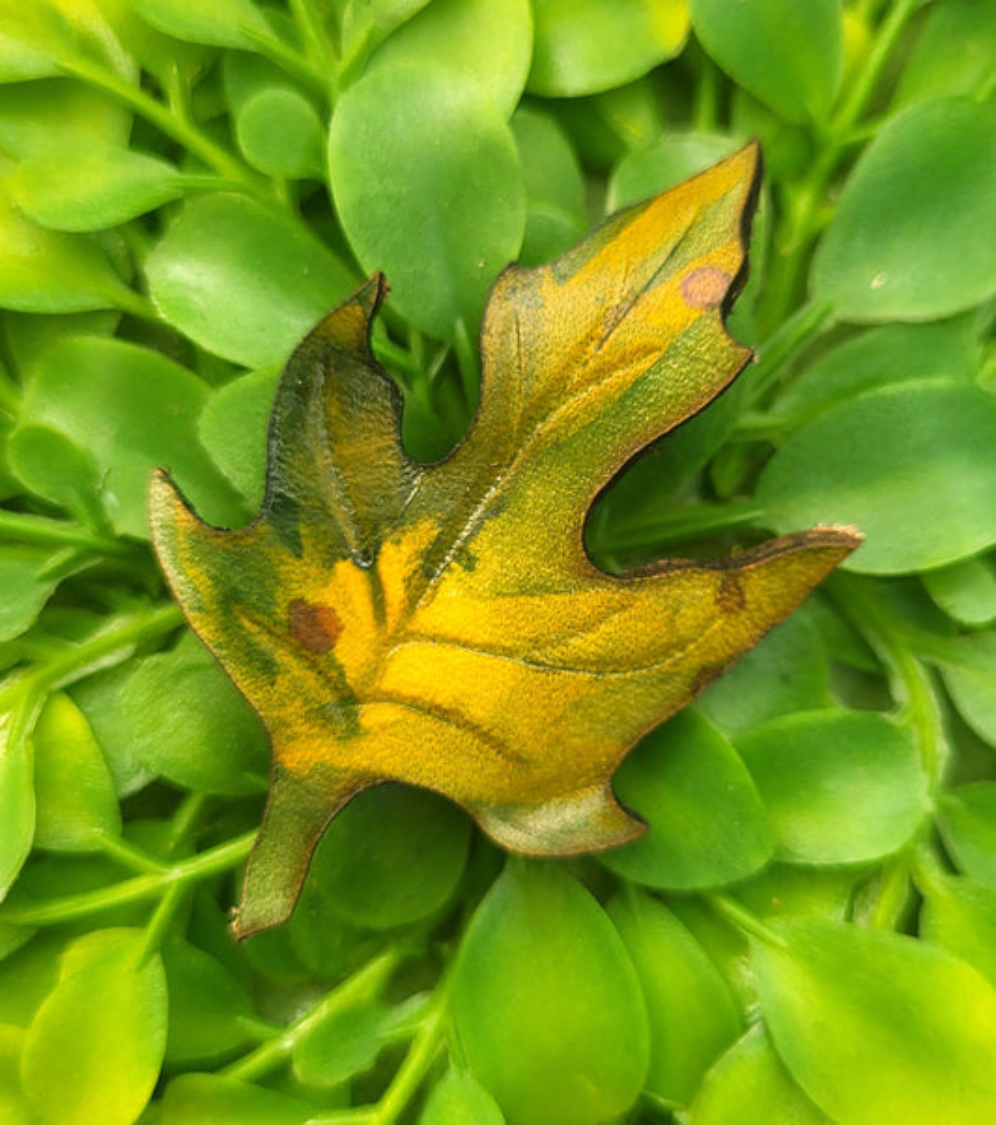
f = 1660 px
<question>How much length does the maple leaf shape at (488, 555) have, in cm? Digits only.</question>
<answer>6.9</answer>
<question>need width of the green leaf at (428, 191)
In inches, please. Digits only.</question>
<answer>0.6</answer>
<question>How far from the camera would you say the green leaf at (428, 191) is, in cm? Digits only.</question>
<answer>12.7</answer>
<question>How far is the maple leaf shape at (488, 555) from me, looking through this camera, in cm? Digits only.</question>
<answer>12.2</answer>
